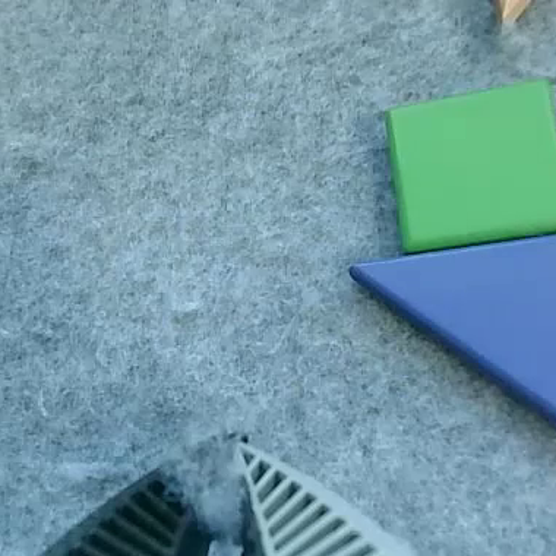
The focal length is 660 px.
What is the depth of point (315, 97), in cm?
16.4
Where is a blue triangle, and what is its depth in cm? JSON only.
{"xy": [511, 303], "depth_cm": 13.3}
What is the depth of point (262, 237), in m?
0.160
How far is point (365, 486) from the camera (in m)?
0.142
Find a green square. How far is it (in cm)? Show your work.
Pixel: (479, 160)
Opposite edges: (468, 93), (490, 241)
Apparent size = sqrt((490 - 468)^2 + (241 - 93)^2) = 150 px
Real size ≈ 3.4 cm
Depth = focal length * real size / apparent size = 660 * 3.4 / 150 = 15.0 cm
